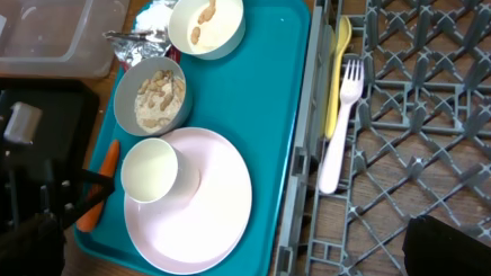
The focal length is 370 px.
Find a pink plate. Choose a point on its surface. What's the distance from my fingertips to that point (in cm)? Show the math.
Where the fingertips would meet: at (232, 233), depth ≈ 9.5 cm
Pink plate: at (185, 238), depth ≈ 47.5 cm
Ahead = object depth − fingertip depth = 47.5 − 9.5 = 38.0 cm
Right of the fingertips ≈ -6.2 cm
Down from the fingertips ≈ 14.6 cm
Total distance = √(ahead² + right² + down²) = √(38.0² + (-6.2)² + 14.6²) = 41.2 cm
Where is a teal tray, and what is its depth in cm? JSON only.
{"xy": [248, 83], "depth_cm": 51.8}
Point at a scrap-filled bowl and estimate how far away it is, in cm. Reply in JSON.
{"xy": [150, 112], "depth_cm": 55.2}
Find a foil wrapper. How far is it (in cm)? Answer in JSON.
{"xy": [132, 51], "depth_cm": 57.3}
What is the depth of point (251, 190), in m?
0.453
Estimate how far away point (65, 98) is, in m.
0.643
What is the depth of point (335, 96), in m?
0.430
